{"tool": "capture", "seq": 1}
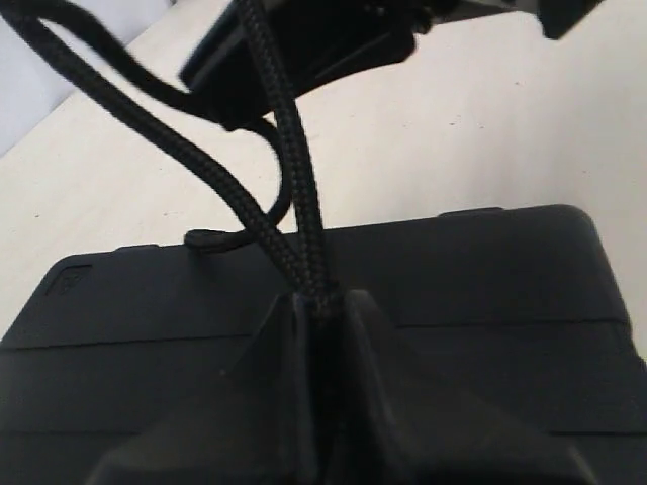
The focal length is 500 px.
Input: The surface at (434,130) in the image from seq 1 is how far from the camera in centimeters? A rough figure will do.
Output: 37cm.
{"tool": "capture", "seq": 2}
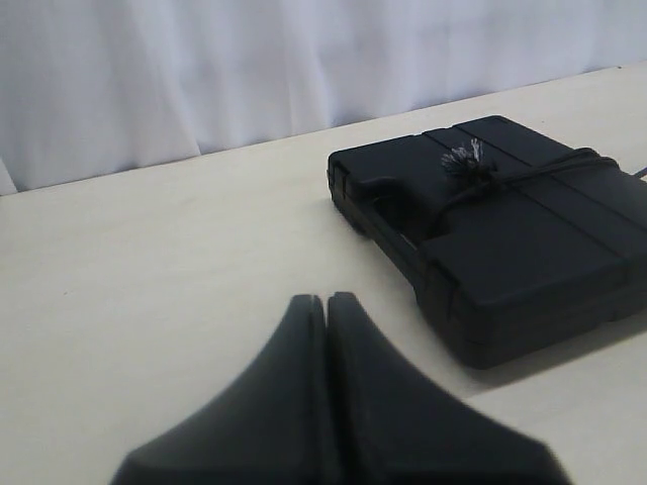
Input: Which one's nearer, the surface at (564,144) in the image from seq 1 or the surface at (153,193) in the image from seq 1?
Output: Should be the surface at (564,144) in the image from seq 1.
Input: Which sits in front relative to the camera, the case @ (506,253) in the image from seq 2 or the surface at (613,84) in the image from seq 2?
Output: Looks like the case @ (506,253) in the image from seq 2.
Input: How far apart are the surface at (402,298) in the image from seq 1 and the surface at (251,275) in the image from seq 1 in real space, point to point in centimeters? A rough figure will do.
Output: My estimate is 7cm.
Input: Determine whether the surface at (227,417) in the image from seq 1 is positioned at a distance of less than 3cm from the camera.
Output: No
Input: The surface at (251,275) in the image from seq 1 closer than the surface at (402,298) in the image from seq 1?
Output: No
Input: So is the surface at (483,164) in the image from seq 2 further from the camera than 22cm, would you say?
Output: Yes
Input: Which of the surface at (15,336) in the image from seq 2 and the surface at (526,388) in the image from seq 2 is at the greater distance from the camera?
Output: It's the surface at (15,336) in the image from seq 2.
